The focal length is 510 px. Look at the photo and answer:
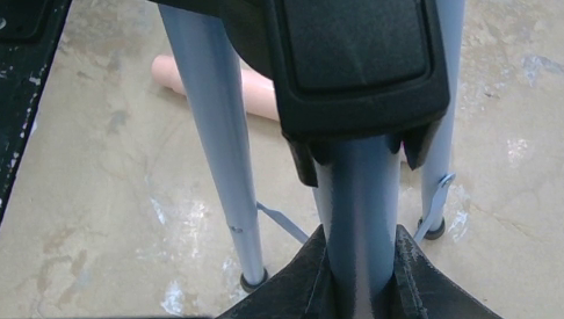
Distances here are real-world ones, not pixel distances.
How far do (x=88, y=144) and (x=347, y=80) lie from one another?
1.306 feet

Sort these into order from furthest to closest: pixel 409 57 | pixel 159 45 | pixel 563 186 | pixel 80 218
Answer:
1. pixel 159 45
2. pixel 80 218
3. pixel 563 186
4. pixel 409 57

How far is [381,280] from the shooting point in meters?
0.110

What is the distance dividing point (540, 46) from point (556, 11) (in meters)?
0.046

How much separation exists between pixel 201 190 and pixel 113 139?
0.294 ft

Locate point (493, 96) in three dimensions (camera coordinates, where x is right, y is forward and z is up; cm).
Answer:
(17.7, 40.0, 5.3)

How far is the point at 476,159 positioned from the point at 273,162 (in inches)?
6.30

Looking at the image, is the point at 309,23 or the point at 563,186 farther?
the point at 563,186

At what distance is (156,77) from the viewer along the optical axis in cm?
43.5

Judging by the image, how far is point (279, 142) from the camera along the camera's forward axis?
41.2 centimetres

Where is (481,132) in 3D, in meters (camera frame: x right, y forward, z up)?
(0.160, 0.387, 0.022)

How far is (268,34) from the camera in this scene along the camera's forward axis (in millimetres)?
76

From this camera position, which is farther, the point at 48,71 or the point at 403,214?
the point at 48,71

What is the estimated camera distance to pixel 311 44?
0.075 meters

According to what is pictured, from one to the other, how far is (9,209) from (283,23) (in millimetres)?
406

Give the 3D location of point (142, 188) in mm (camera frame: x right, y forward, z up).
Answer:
(-105, 412, -23)

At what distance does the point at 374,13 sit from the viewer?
74mm

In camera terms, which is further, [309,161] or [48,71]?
[48,71]

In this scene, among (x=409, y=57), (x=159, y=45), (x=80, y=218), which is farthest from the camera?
(x=159, y=45)

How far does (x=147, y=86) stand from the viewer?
1.490 ft

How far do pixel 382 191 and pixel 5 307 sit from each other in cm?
37.7

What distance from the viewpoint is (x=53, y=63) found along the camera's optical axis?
0.479 m

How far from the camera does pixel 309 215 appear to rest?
380 mm
